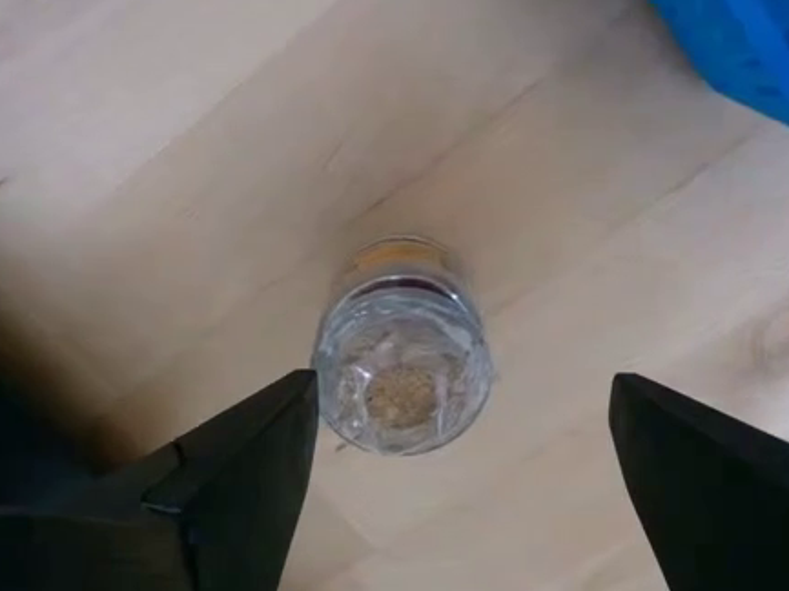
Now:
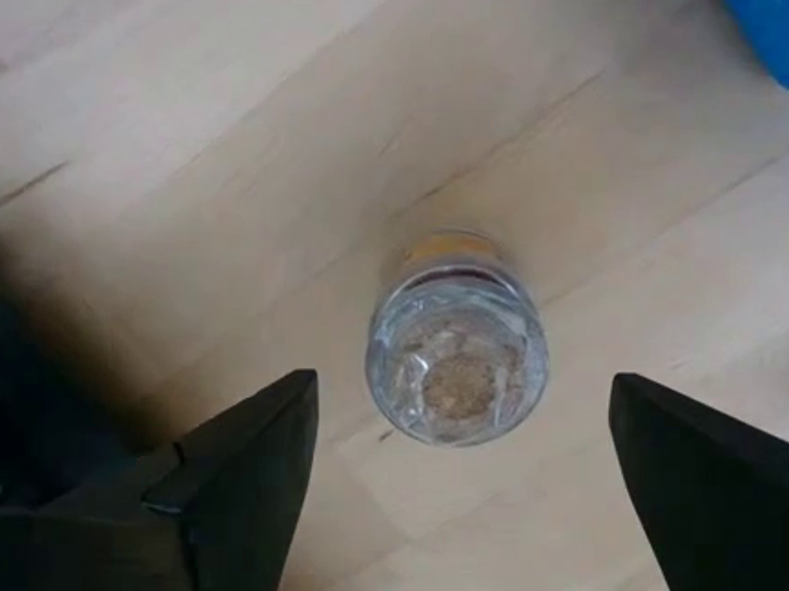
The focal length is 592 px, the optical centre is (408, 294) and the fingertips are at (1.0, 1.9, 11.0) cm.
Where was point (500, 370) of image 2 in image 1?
[441, 379]
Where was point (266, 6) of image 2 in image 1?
[211, 16]
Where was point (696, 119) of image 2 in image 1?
[635, 124]
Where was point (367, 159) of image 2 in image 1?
[315, 169]
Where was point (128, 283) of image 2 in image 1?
[77, 299]
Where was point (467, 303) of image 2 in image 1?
[409, 313]
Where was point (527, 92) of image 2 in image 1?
[471, 99]
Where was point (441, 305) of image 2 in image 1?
[384, 316]
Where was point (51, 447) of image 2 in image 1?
[0, 472]
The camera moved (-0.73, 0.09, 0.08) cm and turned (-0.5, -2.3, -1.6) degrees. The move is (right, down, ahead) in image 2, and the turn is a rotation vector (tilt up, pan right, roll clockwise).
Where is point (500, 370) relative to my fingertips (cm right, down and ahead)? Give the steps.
Same point in image 1: (441, 379)
Lens distortion: small
Corrected for the turn = (441, 379) rotated by (0.5, 2.3, 1.6) degrees = (463, 375)
Disparity in x = 463 - 500 = -37 px
Pixels from centre = 463 - 408 = 55 px
Depth = (focal length × move right - pixels from centre × move ahead) / disparity = (592 × (-0.73) - 55 × 0.08) / (-37) = (-432.16 - 4.4) / (-37) = -436.56 / (-37) = 11.8 cm
Right of the camera = (x - centre x) × depth / focal length = (500 - 408) × 11.8 / 592 = 1.8 cm
Down from the camera = (y - centre y) × depth / focal length = (370 - 294) × 11.8 / 592 = 1.5 cm
From the fingertips = (right, down, depth) - fingertips = (1.8, 1.5, 11.8) - (1.0, 1.9, 11.0) = (0.8, -0.4, 0.8) cm
Is that point where the fingertips would close? maybe
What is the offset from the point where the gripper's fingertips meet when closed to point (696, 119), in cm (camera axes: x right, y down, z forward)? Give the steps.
Same point in image 1: (635, 124)
Lens distortion: small
Corrected for the turn = (635, 124) rotated by (0.5, 2.3, 1.6) degrees = (668, 122)
Disparity in x = 668 - 696 = -28 px
Pixels from centre = 668 - 408 = 260 px
Depth = (focal length × move right - pixels from centre × move ahead) / disparity = (592 × (-0.73) - 260 × 0.08) / (-28) = (-432.16 - 20.8) / (-28) = -452.96 / (-28) = 16.2 cm
Right of the camera = (x - centre x) × depth / focal length = (696 - 408) × 16.2 / 592 = 7.9 cm
Down from the camera = (y - centre y) × depth / focal length = (119 - 294) × 16.2 / 592 = -4.8 cm
From the fingertips = (right, down, depth) - fingertips = (7.9, -4.8, 16.2) - (1.0, 1.9, 11.0) = (6.9, -6.7, 5.2) cm
Is that point where the fingertips would close? no
